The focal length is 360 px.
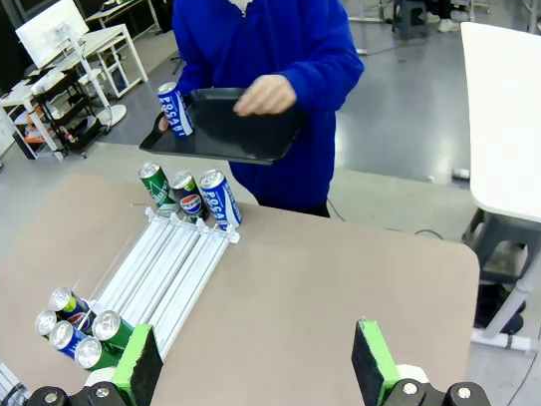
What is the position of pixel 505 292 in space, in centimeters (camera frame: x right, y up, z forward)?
(94.8, -35.1, 121.0)

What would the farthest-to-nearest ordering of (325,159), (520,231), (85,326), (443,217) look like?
(443,217) → (520,231) → (325,159) → (85,326)

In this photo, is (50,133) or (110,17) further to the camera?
(110,17)

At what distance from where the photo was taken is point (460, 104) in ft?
7.634

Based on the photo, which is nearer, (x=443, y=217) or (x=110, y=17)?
(x=443, y=217)

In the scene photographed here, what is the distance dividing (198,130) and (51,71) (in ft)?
8.551

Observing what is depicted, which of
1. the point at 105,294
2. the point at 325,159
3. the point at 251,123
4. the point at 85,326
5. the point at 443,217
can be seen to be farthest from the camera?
the point at 443,217

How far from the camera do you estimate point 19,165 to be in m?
3.101

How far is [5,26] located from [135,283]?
4.218 meters

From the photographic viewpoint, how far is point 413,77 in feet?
8.734

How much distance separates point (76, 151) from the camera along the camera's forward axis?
9.179 ft

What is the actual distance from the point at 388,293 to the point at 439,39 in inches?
134.42

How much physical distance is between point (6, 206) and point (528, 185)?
11.620 ft

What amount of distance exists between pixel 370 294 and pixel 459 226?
4.322 feet

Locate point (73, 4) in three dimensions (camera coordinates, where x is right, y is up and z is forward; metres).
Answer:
(-1.696, 1.740, 2.481)

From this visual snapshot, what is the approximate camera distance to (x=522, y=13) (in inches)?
129.10

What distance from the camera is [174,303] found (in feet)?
2.140

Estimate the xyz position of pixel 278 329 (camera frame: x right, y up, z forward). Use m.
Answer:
(0.014, -0.213, 0.586)

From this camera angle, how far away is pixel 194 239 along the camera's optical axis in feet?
2.458

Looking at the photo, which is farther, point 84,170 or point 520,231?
point 84,170

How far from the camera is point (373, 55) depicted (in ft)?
9.895

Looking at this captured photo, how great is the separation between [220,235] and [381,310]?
1.165 ft

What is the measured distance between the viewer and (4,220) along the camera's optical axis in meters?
2.500
